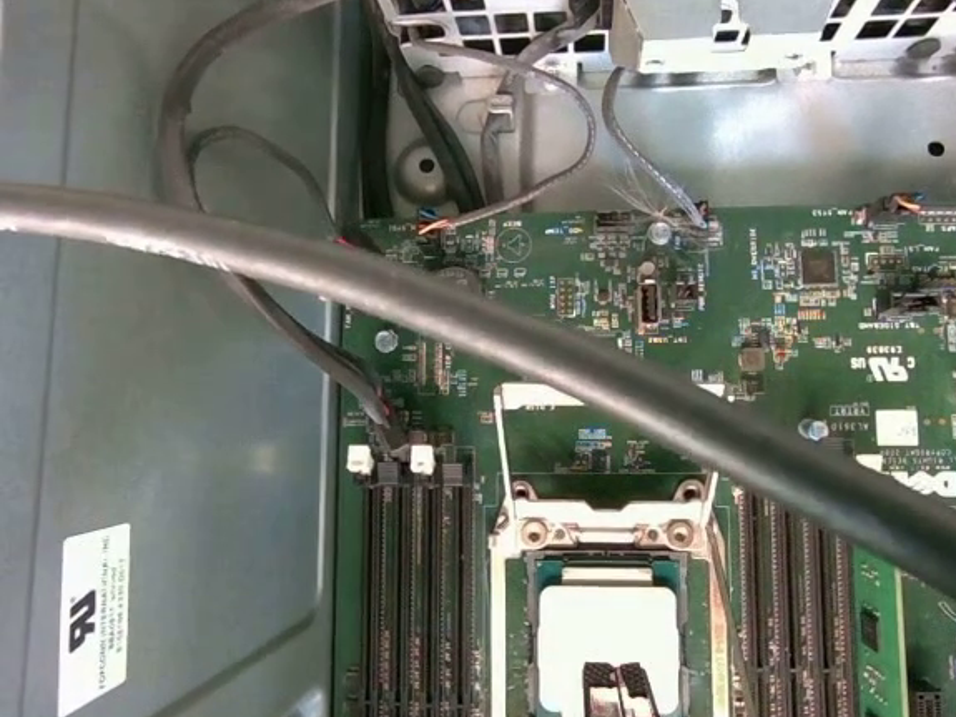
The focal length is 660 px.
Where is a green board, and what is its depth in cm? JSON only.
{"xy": [762, 306], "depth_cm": 21.9}
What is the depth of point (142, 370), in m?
0.130
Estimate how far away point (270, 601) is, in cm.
18.1
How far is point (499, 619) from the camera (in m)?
0.213
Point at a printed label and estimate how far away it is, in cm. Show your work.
Location: (93, 603)
Edge pixels: (92, 701), (95, 532)
Apparent size = √((95 - 92)² + (701 - 532)²) = 169 px
Actual size ≈ 3.0 cm
Distance = focal length × actual size / apparent size = 660 × 3.0 / 169 = 11.7 cm
